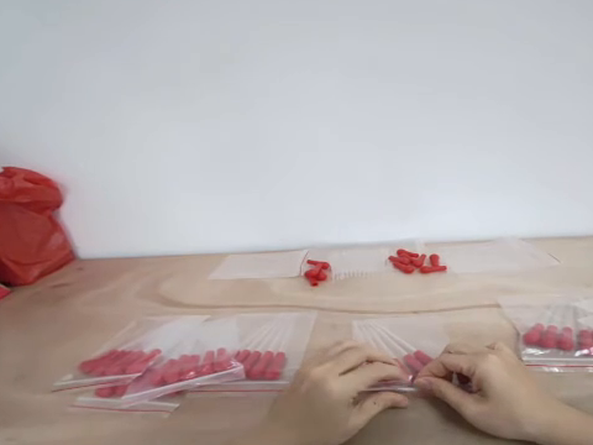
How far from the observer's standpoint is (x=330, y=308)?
1.530ft

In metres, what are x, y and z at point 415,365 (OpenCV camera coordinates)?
(0.112, 0.180, 0.341)

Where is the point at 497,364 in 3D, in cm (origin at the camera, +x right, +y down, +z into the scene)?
(15.0, 14.1, 25.9)

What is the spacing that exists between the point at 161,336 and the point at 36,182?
15.98 inches

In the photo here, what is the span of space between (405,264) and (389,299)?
0.332 ft

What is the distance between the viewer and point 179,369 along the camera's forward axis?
0.367 m

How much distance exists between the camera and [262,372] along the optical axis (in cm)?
35.7

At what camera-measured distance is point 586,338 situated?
332 mm

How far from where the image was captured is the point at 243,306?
1.652ft

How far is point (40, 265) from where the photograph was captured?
710 mm

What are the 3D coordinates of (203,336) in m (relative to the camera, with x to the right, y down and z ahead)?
(-0.100, 0.169, 0.435)

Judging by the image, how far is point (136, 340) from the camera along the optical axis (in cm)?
45.1

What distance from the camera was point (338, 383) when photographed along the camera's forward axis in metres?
0.262

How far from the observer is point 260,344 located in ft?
1.341

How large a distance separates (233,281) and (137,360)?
0.686 feet
